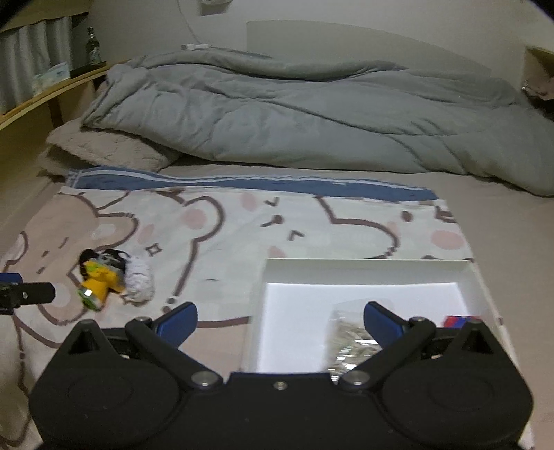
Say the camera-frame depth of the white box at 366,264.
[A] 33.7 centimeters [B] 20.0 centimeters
A
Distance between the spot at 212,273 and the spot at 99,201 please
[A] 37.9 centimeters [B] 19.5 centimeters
A
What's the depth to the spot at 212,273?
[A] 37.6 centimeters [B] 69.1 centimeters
A
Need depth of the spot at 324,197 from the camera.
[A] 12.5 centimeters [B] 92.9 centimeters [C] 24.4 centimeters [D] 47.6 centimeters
D
